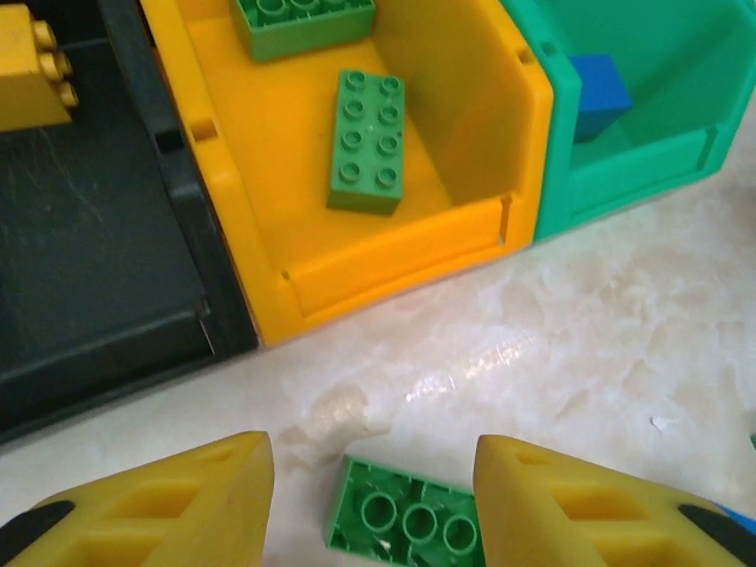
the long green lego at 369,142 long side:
6.5 centimetres
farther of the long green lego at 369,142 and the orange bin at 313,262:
the long green lego
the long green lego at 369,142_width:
3.0 centimetres
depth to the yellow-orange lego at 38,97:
18.5 centimetres
